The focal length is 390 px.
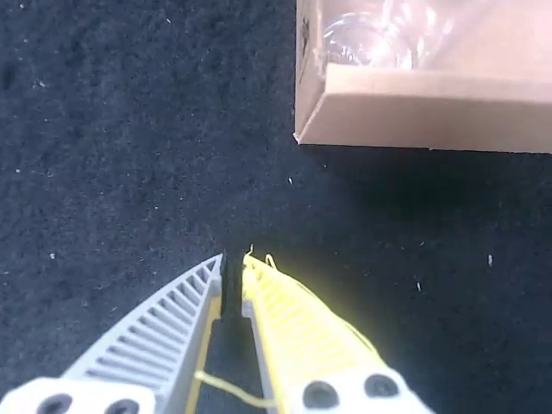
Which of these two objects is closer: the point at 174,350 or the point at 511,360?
the point at 174,350

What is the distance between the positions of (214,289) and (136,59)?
3.93 inches

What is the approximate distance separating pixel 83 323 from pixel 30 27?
0.389 feet

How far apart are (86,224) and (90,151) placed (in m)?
0.028

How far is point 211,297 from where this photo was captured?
114mm

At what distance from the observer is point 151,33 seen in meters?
0.160

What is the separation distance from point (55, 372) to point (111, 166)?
0.077 metres

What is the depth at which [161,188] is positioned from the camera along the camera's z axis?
0.151 metres

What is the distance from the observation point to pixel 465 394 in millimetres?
145

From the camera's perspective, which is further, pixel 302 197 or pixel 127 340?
pixel 302 197

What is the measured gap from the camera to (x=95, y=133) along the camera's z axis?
153 mm

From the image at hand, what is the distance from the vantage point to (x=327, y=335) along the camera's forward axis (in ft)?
0.311

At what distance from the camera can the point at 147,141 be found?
0.503 feet

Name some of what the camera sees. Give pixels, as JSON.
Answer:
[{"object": "box wall", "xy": [414, 112]}]

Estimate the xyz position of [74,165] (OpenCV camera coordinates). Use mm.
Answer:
(-74, -14, 151)

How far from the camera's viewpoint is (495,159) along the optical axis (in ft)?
0.520

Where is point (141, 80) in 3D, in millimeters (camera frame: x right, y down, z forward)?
(-50, -48, 157)
